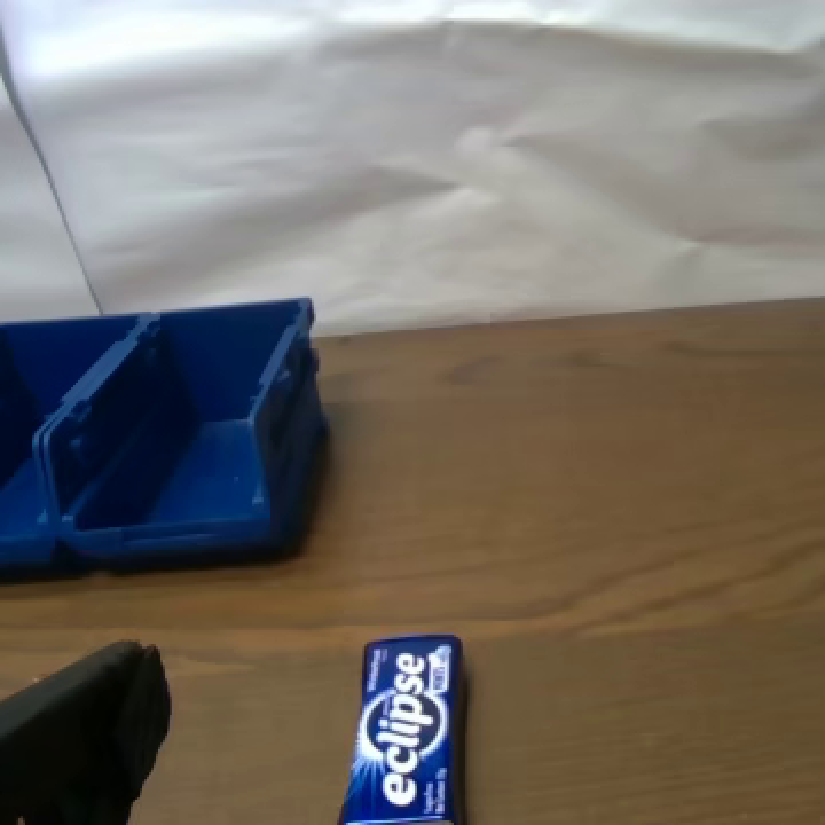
Does the blue mint box at (413, 709) appear on the right-hand side relative to the gripper? Yes or no?
No.
how much further forward from fingertips to the blue mint box at (413, 709)
Use a full sentence.
The forward distance from the fingertips along the approach axis to the blue mint box at (413, 709) is 107 millimetres.
you need to point at the blue mint box at (413, 709) - up or down in your camera picture? Use a full sentence.
Pointing the TCP at the blue mint box at (413, 709) means moving it in the image down.
